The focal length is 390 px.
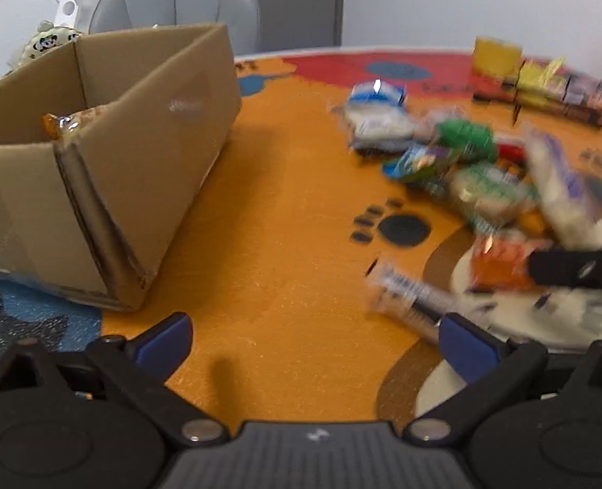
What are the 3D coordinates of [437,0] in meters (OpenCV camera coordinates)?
(0.480, -0.866, 1.131)

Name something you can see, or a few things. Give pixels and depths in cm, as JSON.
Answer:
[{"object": "orange packet", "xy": [499, 264], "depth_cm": 19.4}, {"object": "open cardboard box", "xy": [111, 167], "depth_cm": 14.4}]

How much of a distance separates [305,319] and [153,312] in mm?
81

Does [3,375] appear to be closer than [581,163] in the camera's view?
Yes

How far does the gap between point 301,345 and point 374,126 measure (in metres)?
0.19

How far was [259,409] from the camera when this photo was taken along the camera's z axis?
15.9 centimetres

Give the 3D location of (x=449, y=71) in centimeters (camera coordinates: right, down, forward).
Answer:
(22.5, -26.1, 51.9)

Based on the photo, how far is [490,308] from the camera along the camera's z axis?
0.20 m

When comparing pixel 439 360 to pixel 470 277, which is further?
pixel 470 277

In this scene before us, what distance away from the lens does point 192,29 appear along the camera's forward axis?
0.27 m

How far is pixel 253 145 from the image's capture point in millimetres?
329

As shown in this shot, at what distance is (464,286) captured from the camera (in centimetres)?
21.0

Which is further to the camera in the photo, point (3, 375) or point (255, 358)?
point (255, 358)

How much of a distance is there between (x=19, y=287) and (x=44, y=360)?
0.17 metres

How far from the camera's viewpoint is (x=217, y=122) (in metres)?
0.26

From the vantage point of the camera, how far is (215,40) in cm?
24.3

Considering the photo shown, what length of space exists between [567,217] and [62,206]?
27.6cm

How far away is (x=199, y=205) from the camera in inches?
10.42
